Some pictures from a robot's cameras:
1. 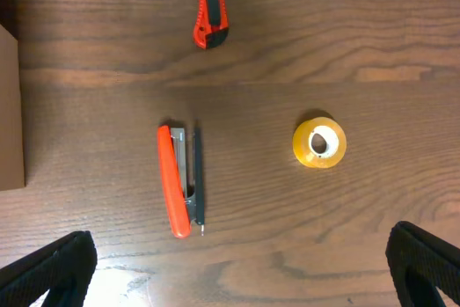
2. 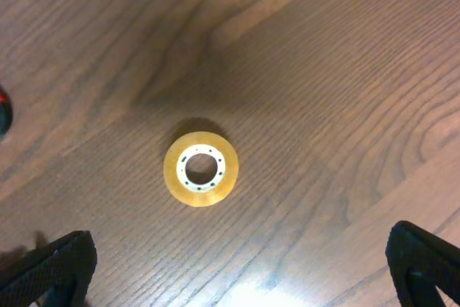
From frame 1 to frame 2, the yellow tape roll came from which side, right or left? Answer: Right
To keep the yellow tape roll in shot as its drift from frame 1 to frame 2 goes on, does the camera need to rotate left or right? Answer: Left
